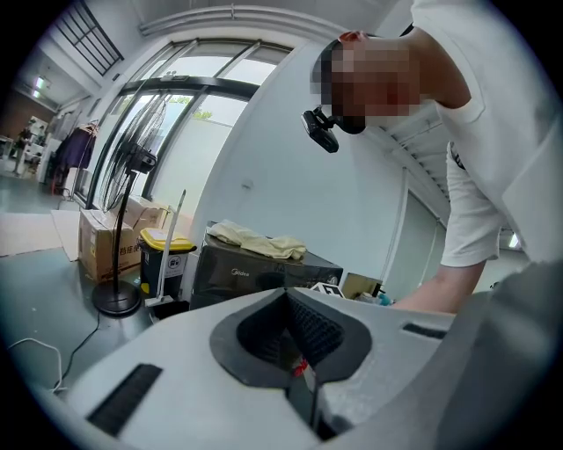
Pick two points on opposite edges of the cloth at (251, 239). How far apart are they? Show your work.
True span ≈ 34.4 cm
Edge pixels: (208, 228), (304, 253)
Apparent span = √((304 - 208)² + (253 - 228)²) = 99 px
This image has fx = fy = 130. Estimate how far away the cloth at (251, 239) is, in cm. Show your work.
Depth = focal length · true span / apparent span = 130 · 34.4 / 99 = 45.2 cm
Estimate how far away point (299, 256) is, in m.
0.47
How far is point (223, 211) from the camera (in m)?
1.19
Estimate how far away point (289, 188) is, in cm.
128.0
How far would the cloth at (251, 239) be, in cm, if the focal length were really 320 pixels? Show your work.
Depth = focal length · true span / apparent span = 320 · 34.4 / 99 = 111.2 cm
